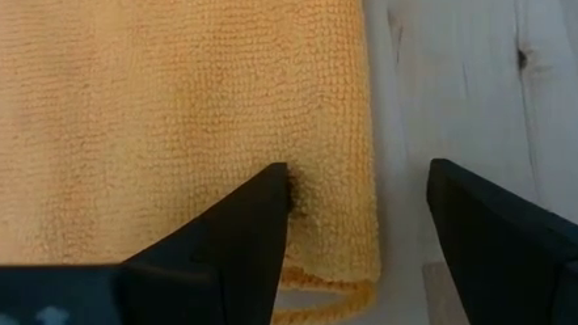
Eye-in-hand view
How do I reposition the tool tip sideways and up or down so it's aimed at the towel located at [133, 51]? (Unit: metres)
Left: 0.059 metres / up: 0.031 metres.
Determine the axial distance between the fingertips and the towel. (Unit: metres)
About 0.013 metres.
